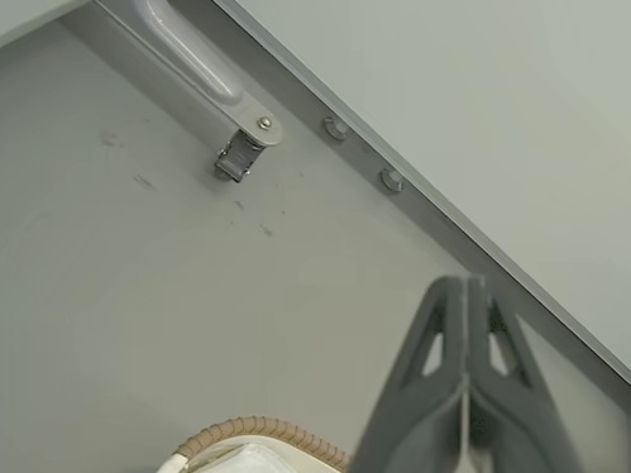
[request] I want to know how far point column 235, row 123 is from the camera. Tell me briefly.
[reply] Roughly 25.4 inches.
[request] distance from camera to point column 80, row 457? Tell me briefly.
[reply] Around 19.2 inches.
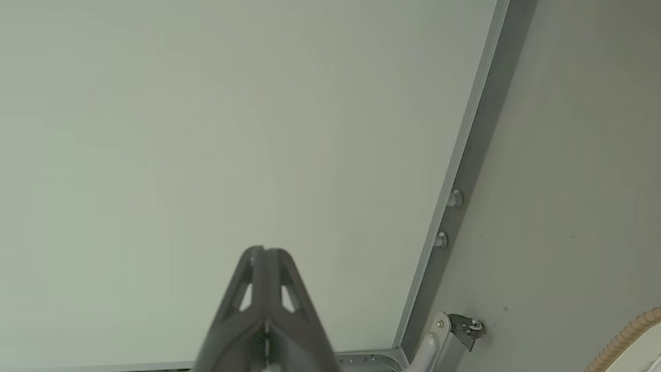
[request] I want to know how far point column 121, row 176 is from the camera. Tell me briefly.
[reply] Roughly 24.5 inches.
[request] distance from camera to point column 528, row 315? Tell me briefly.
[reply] Around 27.2 inches.
